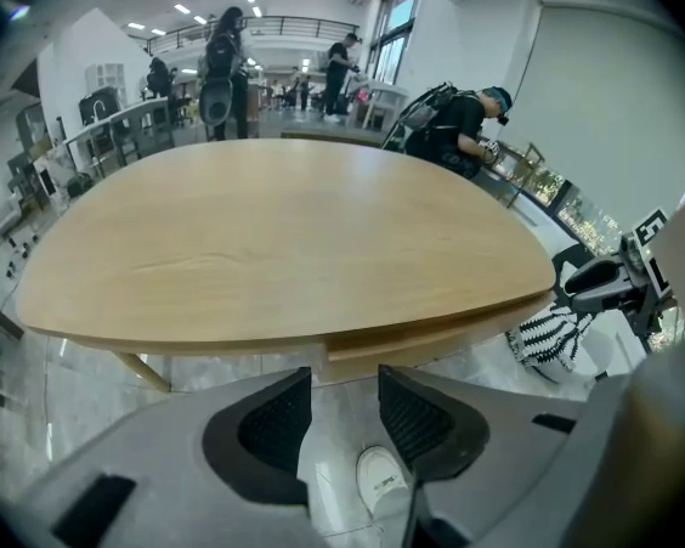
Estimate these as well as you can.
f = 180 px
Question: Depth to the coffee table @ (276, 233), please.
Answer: about 14.2 centimetres

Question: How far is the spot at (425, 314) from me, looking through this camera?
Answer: about 11.2 centimetres

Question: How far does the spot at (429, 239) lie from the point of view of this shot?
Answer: about 17.3 centimetres

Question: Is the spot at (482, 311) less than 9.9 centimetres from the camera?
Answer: no

